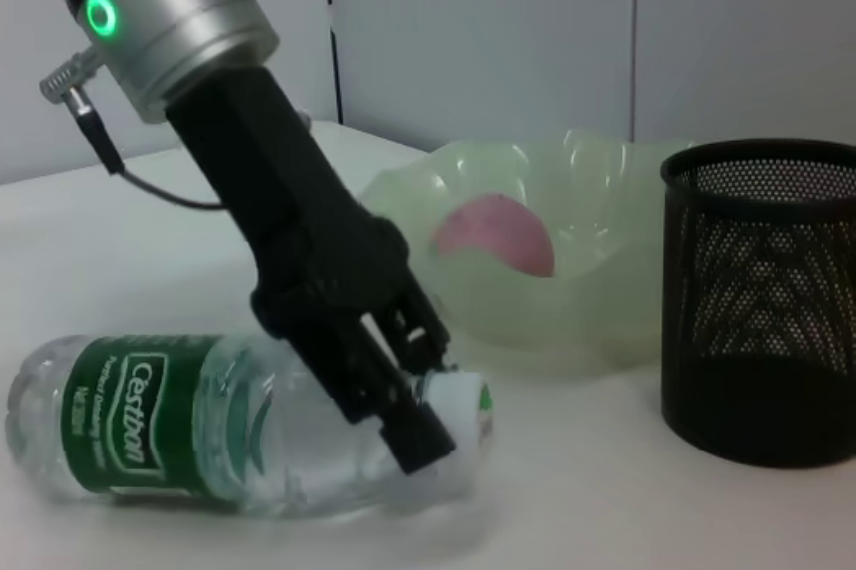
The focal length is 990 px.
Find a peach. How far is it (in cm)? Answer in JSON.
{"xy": [497, 234], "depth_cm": 50.7}
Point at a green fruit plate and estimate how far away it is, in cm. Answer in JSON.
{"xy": [579, 234], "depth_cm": 58.7}
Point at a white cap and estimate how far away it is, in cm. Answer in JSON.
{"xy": [468, 402], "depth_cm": 32.8}
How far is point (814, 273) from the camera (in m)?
0.341
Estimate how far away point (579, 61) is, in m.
0.640
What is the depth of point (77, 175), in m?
0.847
